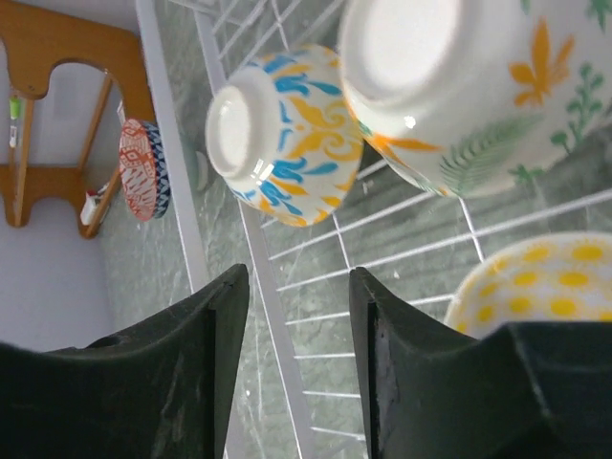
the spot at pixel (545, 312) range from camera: 12.2 centimetres.
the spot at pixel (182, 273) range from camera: 55.1 centimetres.
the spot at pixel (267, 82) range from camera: 20.9 centimetres.
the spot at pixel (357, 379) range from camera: 30.1 centimetres.
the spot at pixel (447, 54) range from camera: 12.5 centimetres.
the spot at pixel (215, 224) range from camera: 46.0 centimetres.
